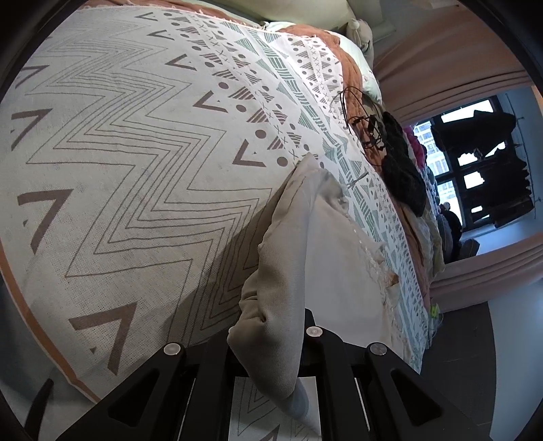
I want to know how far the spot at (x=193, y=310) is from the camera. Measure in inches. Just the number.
4.8
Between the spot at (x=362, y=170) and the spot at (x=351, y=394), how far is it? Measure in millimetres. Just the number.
600
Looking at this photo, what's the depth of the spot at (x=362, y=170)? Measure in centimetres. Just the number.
54.2
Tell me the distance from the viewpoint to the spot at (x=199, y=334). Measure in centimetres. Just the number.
11.9
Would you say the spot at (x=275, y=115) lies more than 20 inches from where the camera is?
nope
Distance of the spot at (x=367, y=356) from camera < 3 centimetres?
nope
